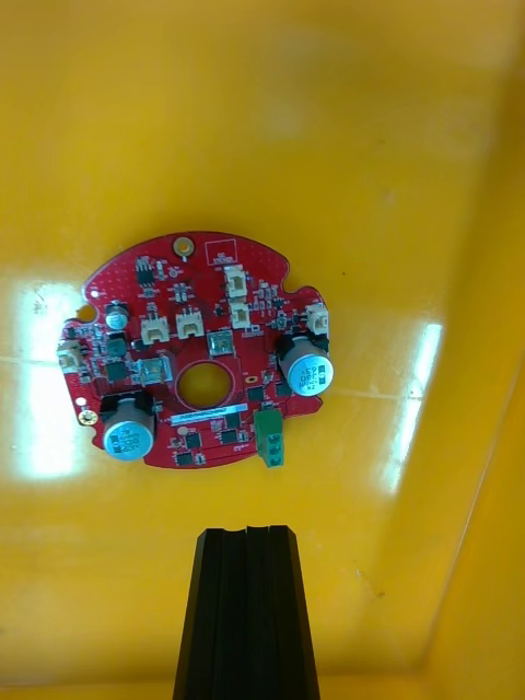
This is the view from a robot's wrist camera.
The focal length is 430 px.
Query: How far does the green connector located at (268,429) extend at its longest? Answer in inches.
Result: 0.8 inches.
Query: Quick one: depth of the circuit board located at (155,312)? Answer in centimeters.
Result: It's 13.8 centimeters away.
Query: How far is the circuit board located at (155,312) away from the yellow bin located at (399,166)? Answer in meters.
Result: Approximately 0.099 meters.
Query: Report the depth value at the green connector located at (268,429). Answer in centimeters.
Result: Close to 15.6 centimeters.
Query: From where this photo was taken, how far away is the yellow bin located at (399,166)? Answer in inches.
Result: Roughly 6.0 inches.
